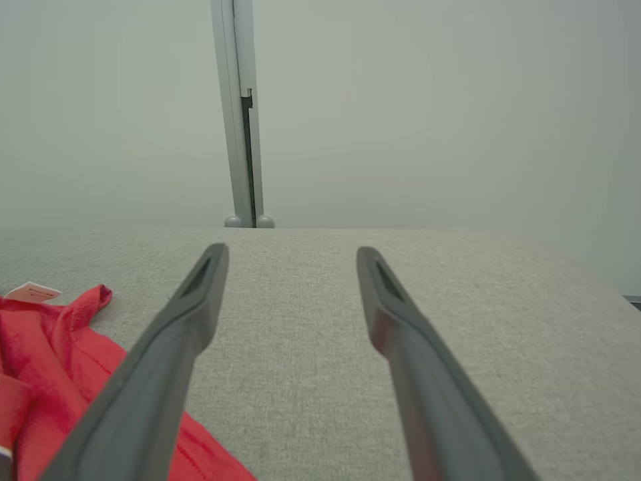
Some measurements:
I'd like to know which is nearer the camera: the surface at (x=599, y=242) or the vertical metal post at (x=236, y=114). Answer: vertical metal post at (x=236, y=114)
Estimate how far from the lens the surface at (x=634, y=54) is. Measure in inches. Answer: 21.4
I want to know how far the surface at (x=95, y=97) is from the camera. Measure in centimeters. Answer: 57.4
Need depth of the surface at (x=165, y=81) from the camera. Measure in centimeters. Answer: 56.5
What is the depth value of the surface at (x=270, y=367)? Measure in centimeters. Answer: 21.9
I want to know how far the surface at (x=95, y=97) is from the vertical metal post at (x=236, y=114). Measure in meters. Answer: 0.267
